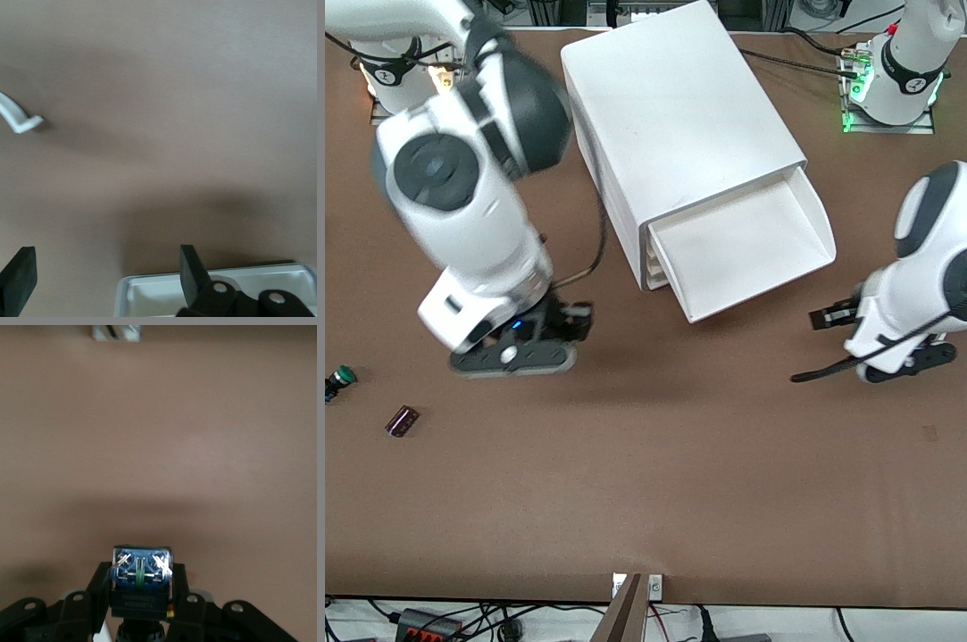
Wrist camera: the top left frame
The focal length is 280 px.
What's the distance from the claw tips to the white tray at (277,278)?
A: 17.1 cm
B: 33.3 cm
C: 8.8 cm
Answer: B
